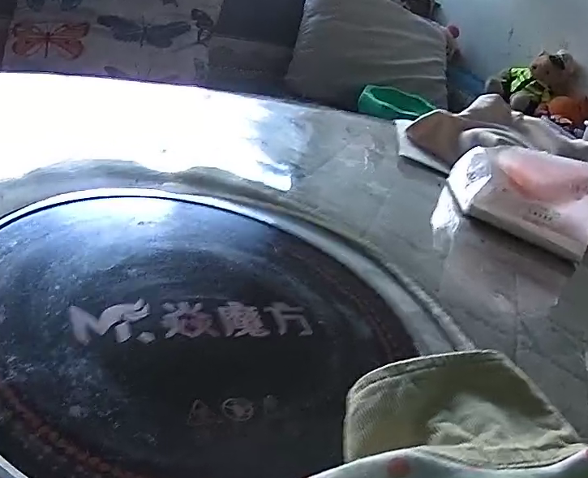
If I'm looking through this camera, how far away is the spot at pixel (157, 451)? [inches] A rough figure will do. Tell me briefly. In this image, the depth of the spot at pixel (157, 451) is roughly 8 inches.
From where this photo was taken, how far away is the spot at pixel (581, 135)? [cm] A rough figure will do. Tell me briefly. The depth of the spot at pixel (581, 135) is 167 centimetres.
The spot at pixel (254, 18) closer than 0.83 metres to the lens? no
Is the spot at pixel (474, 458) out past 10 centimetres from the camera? yes
